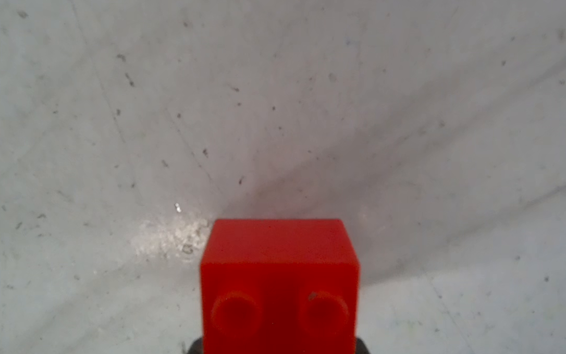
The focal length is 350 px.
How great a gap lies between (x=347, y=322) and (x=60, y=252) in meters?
0.090

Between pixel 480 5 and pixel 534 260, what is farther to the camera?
pixel 534 260

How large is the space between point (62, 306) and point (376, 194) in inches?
4.21

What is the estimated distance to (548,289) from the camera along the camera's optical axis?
4.37 inches

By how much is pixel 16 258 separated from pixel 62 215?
0.023 m

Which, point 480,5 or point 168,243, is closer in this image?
point 480,5

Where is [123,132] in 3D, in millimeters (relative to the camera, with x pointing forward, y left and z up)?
(94, 43, 11)

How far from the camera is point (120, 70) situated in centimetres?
8.8

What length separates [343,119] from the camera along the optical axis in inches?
3.62

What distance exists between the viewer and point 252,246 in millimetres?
77

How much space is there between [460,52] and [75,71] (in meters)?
0.097

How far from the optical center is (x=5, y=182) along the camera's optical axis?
101 millimetres

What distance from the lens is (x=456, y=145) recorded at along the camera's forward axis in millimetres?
94

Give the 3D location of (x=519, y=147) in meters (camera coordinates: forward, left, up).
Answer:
(0.094, -0.063, 0.008)

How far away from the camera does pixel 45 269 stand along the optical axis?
11.2 centimetres

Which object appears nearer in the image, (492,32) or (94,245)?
(492,32)

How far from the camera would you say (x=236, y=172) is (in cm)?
9.8

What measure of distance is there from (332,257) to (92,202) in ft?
0.238

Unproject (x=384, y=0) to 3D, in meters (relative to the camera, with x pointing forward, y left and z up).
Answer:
(0.081, -0.024, 0.039)

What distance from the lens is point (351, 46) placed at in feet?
0.279

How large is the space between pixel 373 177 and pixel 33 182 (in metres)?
0.097
